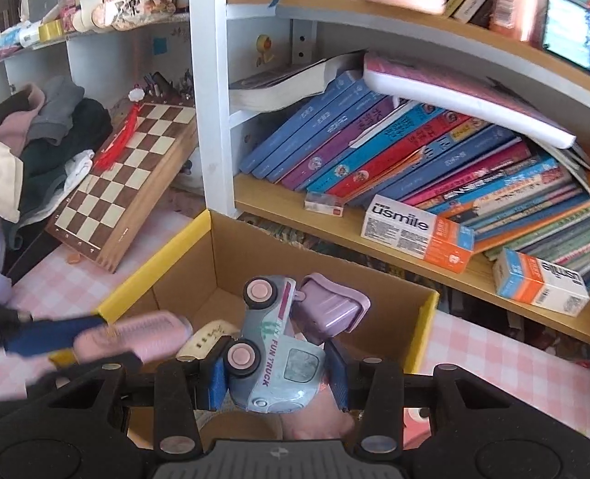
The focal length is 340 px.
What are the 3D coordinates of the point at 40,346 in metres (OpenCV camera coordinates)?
(-0.120, 0.049, 0.124)

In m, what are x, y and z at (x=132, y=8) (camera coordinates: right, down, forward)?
(-0.207, -0.313, 0.341)

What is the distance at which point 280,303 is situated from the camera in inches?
5.00

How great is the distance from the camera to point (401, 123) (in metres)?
0.40

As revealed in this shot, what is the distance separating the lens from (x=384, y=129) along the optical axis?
1.345ft

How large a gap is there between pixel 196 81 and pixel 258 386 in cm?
38.2

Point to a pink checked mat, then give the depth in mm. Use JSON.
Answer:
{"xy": [496, 353], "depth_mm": 361}

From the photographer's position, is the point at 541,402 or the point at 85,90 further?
the point at 85,90

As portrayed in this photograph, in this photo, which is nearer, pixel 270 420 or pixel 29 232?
pixel 270 420

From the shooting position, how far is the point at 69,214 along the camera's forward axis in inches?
16.87

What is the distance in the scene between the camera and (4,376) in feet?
0.91

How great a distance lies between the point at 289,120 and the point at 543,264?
40.8cm

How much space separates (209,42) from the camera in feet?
1.12

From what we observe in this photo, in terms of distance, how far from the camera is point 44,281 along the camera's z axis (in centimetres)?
39.9

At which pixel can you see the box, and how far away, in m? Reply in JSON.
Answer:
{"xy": [160, 261], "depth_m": 0.293}

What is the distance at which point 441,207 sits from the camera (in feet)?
1.41

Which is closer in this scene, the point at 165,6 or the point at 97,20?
the point at 97,20

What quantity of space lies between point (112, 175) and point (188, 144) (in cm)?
12.3

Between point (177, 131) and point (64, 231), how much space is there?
221 mm

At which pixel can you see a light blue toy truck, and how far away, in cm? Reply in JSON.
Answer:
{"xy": [275, 358], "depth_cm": 11.5}
